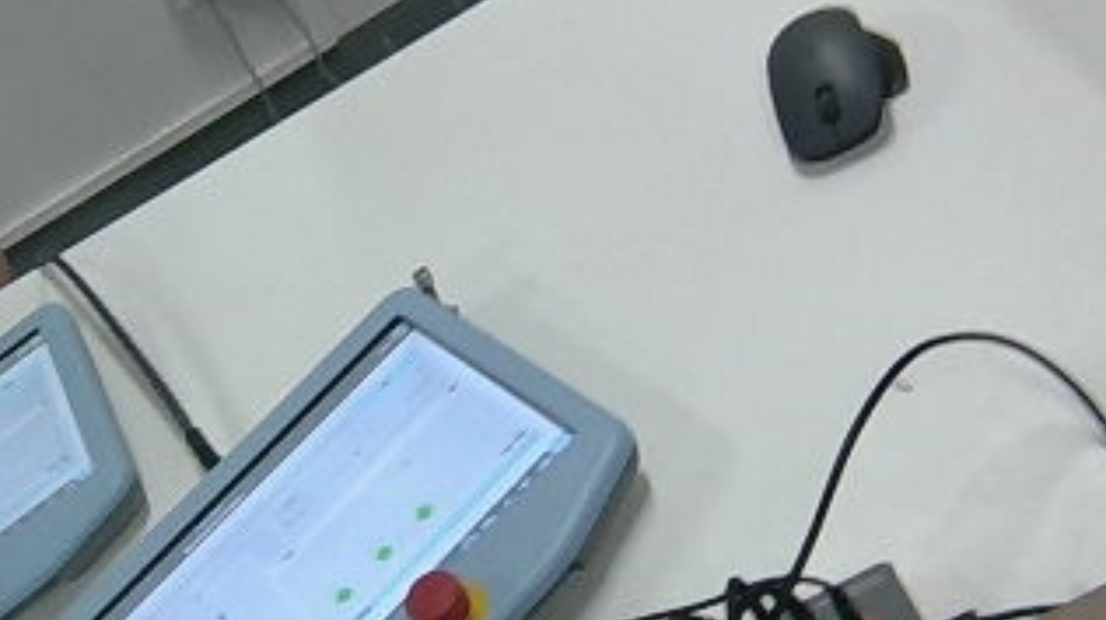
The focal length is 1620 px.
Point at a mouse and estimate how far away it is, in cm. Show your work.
Position in the image: (838, 71)
Edges: (775, 97), (903, 61)
Size in the image = √((903 - 775)² + (97 - 61)²) = 133 px
Actual size ≈ 7.3 cm
Distance from the camera = focal length · actual size / size in the image = 1620 · 7.3 / 133 = 88.9 cm
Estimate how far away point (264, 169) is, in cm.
112.0
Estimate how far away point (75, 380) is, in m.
1.011
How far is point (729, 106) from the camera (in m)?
0.933
